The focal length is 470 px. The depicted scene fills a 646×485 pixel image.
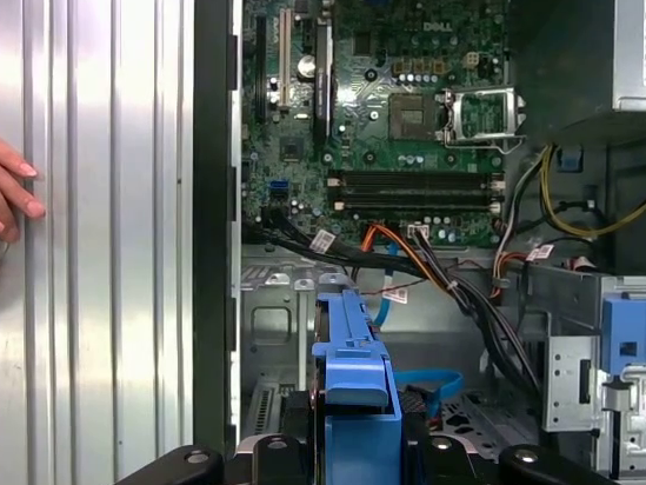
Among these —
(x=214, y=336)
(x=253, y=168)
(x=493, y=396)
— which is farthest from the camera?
(x=493, y=396)

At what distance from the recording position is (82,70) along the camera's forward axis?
0.428 meters

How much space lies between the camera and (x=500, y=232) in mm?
430

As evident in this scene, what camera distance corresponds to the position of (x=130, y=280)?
43.8 centimetres

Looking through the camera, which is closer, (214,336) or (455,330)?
(214,336)

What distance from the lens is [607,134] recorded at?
374 millimetres

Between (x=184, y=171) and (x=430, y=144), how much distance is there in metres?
0.230

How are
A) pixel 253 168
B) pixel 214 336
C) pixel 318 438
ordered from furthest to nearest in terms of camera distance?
pixel 253 168 > pixel 214 336 > pixel 318 438

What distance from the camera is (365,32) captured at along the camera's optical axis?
419mm

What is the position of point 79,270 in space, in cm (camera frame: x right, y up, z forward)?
(-22.9, -2.6, 43.5)

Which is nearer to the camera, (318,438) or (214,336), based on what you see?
(318,438)

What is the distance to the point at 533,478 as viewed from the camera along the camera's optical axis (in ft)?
0.349

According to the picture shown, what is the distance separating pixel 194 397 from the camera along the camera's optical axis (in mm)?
268

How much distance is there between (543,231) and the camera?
44.0 centimetres

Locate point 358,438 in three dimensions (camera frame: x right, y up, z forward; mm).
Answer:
(10, -54, 130)

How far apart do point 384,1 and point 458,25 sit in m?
0.072

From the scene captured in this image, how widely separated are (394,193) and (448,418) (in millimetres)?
205

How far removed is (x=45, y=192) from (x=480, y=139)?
0.404 metres

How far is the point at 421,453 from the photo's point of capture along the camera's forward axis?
111 millimetres

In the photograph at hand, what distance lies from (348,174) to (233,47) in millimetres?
176

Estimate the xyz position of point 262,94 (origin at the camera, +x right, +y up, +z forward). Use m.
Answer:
(-0.053, 0.132, 0.414)

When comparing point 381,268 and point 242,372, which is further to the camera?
point 242,372

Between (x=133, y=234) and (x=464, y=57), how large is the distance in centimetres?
34.7
